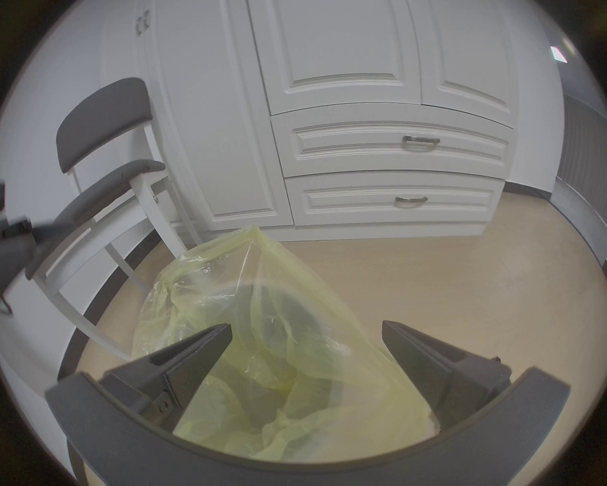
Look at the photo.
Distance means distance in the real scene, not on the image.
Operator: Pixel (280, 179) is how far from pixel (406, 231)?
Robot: 47.9 cm
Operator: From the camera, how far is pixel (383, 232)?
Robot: 56.5 cm
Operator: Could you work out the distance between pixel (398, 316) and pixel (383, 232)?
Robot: 31.0 cm
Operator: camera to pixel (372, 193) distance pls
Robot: 47.4 cm
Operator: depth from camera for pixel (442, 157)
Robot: 34.7 cm
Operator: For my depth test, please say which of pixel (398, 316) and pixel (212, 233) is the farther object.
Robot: Pixel (212, 233)
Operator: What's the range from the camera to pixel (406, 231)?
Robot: 54.6 cm
